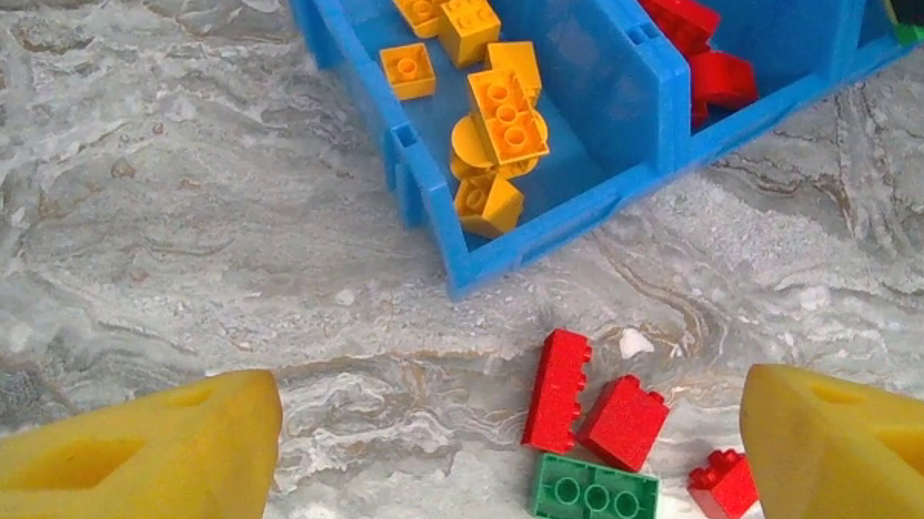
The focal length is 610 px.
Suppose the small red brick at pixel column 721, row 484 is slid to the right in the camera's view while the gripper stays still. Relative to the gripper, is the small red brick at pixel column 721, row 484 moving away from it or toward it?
away from it
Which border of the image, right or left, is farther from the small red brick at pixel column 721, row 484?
left
